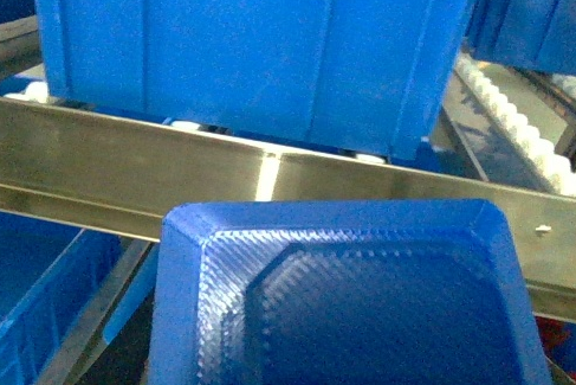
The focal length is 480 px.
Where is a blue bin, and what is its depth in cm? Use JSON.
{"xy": [441, 339], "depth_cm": 6.2}
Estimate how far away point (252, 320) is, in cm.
6.3
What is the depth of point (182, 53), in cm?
35.2
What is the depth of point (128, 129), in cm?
31.8
